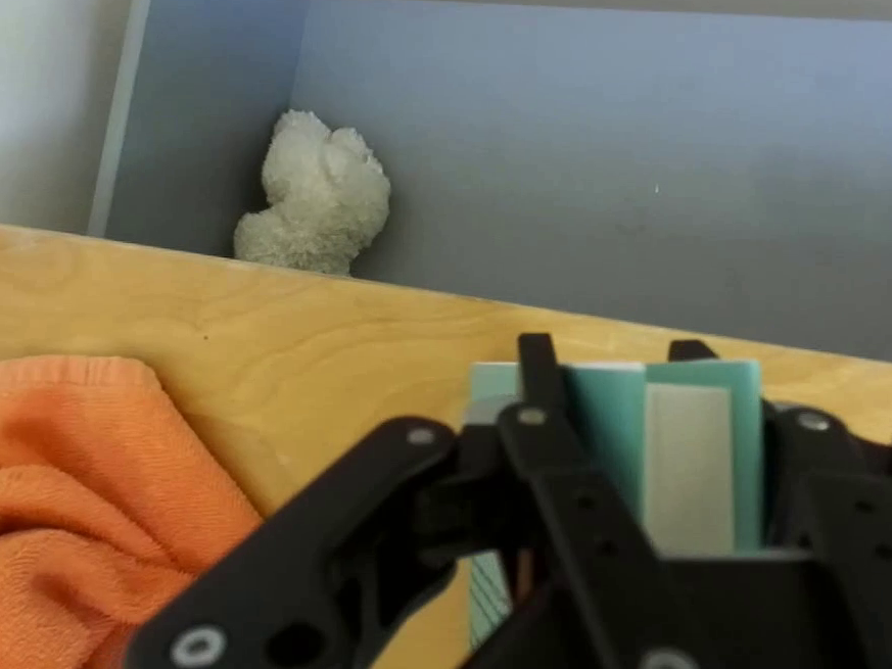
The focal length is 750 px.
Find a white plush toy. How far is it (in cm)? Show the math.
Pixel: (320, 223)
Edge pixels: (263, 181), (382, 226)
Apparent span = √((382 - 263)² + (226 - 181)²) = 127 px
Physical span ≈ 8.4 cm
Depth = focal length · physical span / apparent span = 750 · 8.4 / 127 = 49.6 cm
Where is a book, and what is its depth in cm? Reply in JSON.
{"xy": [669, 414], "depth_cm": 14.1}
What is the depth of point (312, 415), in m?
0.299
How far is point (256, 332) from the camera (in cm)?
30.8
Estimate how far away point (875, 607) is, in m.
0.077
